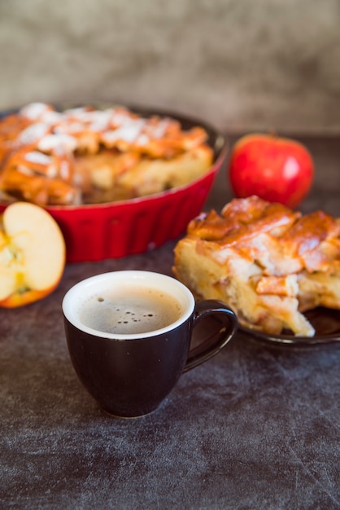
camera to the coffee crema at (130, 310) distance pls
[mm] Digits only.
422

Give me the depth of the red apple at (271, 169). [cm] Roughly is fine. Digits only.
65

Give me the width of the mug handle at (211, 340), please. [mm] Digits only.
21

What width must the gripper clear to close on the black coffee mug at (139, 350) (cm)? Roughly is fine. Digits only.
8

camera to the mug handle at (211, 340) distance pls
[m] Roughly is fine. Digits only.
0.44

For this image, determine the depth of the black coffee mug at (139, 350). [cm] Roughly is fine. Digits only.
39

